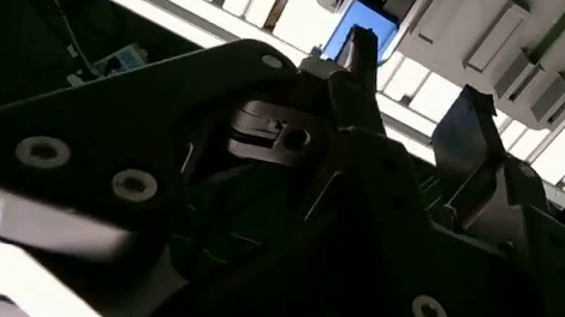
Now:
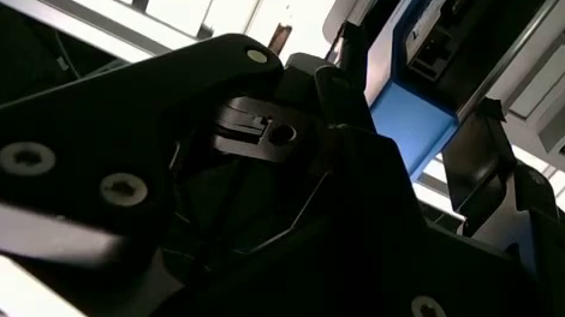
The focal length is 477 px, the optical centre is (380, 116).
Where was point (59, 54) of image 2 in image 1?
[69, 42]
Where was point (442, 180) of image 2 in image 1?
[416, 129]
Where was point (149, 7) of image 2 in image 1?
out of view
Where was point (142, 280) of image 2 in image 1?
on the gripper
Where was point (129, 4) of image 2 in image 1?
out of view
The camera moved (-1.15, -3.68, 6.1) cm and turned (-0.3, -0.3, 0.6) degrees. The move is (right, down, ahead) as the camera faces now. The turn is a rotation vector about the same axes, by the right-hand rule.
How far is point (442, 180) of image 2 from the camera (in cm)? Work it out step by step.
Same point in image 1: (416, 129)
Lens distortion: small
With the camera's turn undone = (416, 129) rotated by (0.3, 0.3, -0.6) degrees = (419, 126)
Disparity in y = 126 - 180 = -54 px
Pixels from centre = 126 - 116 = 10 px
Depth = (focal length · move down - pixels from centre · move ahead) / disparity = (477 · (-3.68) - 10 · 6.1) / (-54) = (-1755.36 - 61) / (-54) = -1816.36 / (-54) = 33.6 cm
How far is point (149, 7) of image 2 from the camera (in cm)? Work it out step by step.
Same point in image 1: out of view, so can't triangulate
Depth by eye ≈ 27.4 cm
